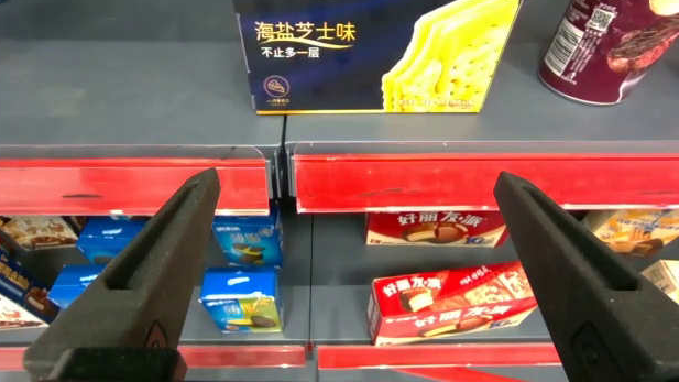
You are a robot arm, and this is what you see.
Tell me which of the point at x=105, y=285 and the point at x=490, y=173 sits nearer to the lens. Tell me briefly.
The point at x=105, y=285, by the look of it.
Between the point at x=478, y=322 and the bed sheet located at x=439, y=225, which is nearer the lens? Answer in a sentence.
I can't find the bed sheet in this picture.
